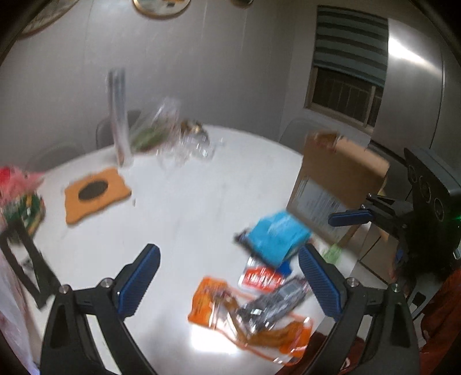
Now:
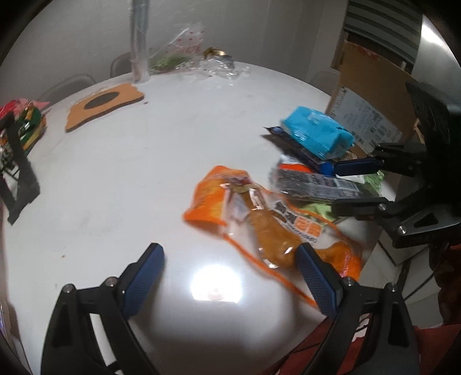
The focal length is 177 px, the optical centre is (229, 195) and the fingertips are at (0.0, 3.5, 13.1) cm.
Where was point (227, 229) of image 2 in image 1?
[216, 325]
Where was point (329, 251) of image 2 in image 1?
[284, 330]
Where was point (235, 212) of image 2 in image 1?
[220, 314]
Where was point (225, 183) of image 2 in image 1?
[211, 300]
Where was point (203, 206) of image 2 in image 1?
[199, 314]
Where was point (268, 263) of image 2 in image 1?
[243, 344]
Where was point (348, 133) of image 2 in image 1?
[303, 234]
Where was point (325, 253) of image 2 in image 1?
[281, 332]
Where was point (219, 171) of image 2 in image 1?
[205, 286]
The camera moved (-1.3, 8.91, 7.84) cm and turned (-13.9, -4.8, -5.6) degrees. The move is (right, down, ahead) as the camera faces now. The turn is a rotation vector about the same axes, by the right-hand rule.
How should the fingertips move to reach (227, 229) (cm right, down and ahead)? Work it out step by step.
In image 1: (216, 325)
Lens distortion: too large to triangulate
Depth ≈ 14.4 cm
Right of the camera = (x − centre x) × depth / focal length = (227 − 229) × 14.4 / 177 = -0.2 cm
Down from the camera = (y − centre y) × depth / focal length = (229 − 195) × 14.4 / 177 = 2.8 cm
Offset = (right, down, depth) − fingertips = (-0.2, 2.8, 14.4) − (0.0, 3.5, 13.1) = (-0.2, -0.7, 1.3) cm
Would the fingertips close on that exact spot? maybe
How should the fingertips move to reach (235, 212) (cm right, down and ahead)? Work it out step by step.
In image 1: (220, 314)
Lens distortion: too large to triangulate
Depth ≈ 14.3 cm
Right of the camera = (x − centre x) × depth / focal length = (235 − 229) × 14.3 / 177 = 0.5 cm
Down from the camera = (y − centre y) × depth / focal length = (212 − 195) × 14.3 / 177 = 1.4 cm
Offset = (right, down, depth) − fingertips = (0.5, 1.4, 14.3) − (0.0, 3.5, 13.1) = (0.5, -2.1, 1.2) cm
Would the fingertips close on that exact spot? no
